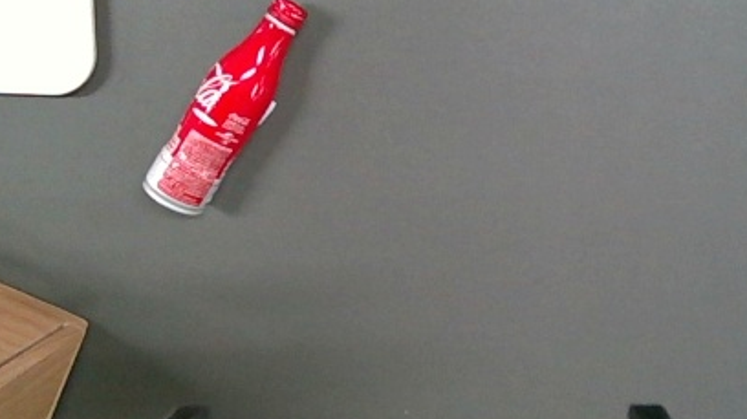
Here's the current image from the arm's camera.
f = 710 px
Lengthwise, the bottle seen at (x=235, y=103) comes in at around 18.6 cm.
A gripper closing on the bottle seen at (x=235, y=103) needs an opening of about 5.1 cm.
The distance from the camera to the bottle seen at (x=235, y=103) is 52.9 cm.
